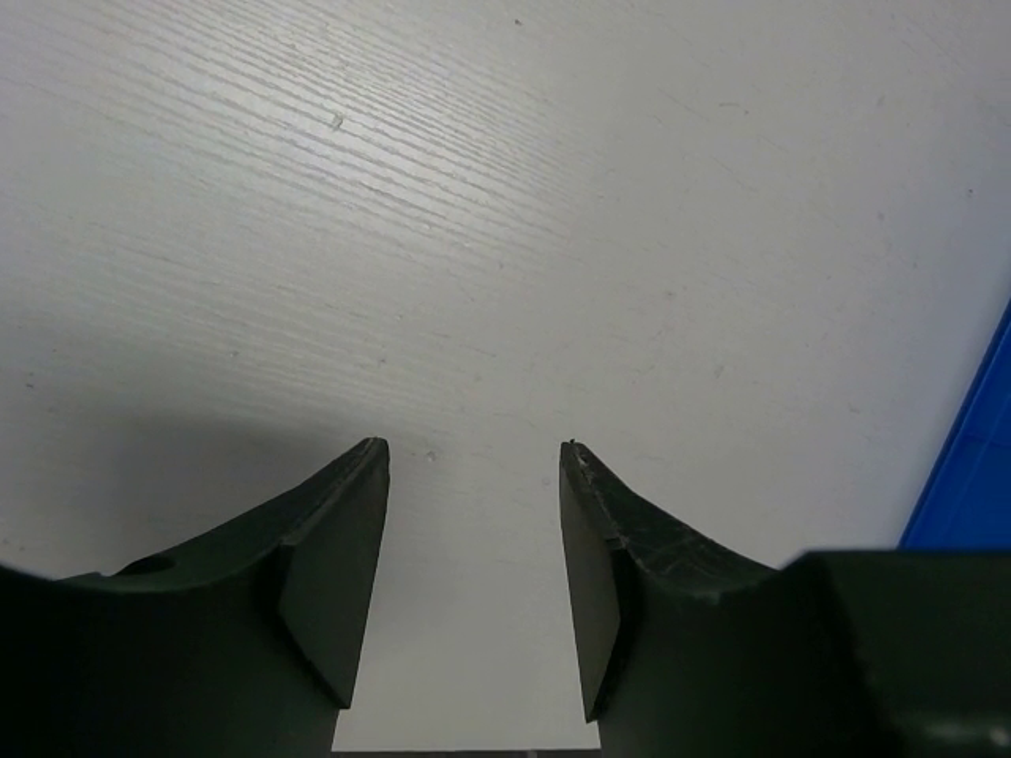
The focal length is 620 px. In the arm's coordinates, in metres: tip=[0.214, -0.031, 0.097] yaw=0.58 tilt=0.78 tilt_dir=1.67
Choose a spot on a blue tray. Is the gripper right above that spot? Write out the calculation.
Blue tray: pixel (964, 509)
Going straight down, the gripper lands at: (378, 383)
Offset right in the image: about 0.342 m
Offset up in the image: about -0.101 m
Image right, in the arm's axes = (cos(yaw), sin(yaw)) = (cos(0.58), sin(0.58)) = (0.836, 0.548)
Image up, in the arm's axes = (-sin(yaw), cos(yaw)) = (-0.548, 0.836)
Move = offset right * image right + offset up * image up = 0.342 * (0.836, 0.548) + (-0.101) * (-0.548, 0.836) = (0.341, 0.103) m
New position = tip + move = (0.214, -0.031) + (0.341, 0.103) = (0.555, 0.072) m
Distance to move = sqrt(0.341^2 + 0.103^2) = 0.356 m
Lined up (within 0.02 m)? 0.356 >= 0.02, so no
